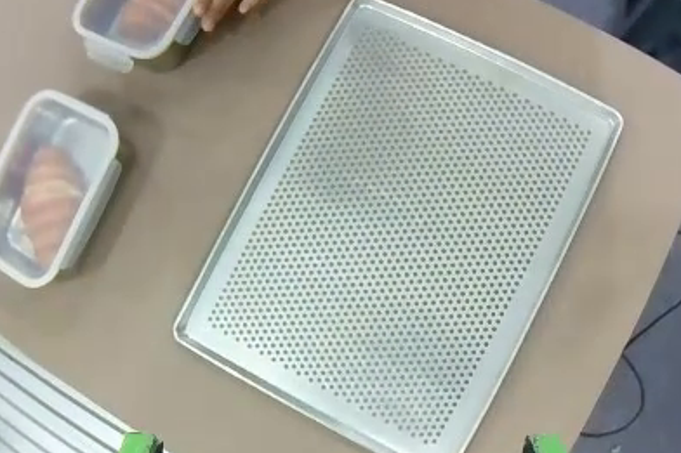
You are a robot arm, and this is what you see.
The perforated metal tray has a width of 30.9 cm.
